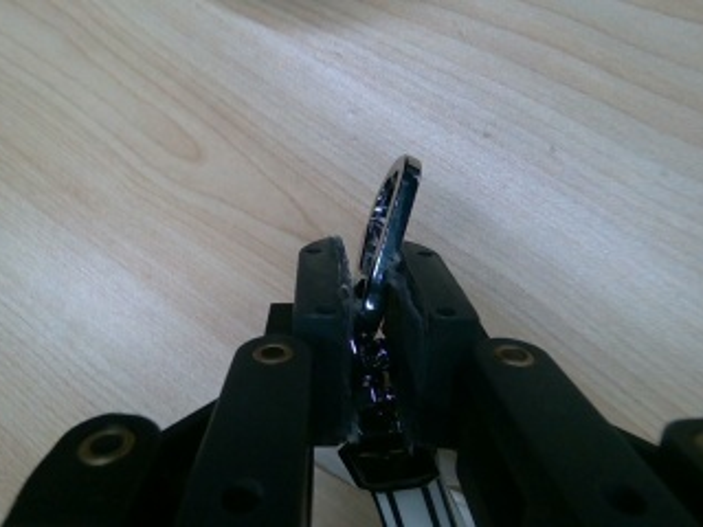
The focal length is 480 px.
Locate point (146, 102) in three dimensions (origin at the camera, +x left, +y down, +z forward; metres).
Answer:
(0.068, -0.053, 0.154)

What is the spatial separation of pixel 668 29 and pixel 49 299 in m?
0.212

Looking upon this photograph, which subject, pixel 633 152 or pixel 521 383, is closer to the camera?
pixel 521 383

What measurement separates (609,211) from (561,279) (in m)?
0.025

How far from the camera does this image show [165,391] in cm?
14.2

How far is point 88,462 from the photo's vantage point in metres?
0.054

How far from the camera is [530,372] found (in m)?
0.070

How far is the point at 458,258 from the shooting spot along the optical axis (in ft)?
0.476

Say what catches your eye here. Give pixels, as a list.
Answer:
- metal ring (392, 214)

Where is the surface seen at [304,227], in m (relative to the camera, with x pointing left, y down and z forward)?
(0.015, -0.011, 0.147)

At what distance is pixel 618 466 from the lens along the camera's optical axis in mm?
54

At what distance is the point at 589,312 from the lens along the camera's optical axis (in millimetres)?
143

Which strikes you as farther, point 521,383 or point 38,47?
point 38,47

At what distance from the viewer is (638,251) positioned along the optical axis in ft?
0.473

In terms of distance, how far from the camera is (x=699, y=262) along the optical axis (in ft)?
0.471

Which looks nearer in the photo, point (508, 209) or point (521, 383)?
point (521, 383)

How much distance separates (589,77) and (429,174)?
0.058 metres

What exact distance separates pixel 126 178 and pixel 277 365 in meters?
0.110
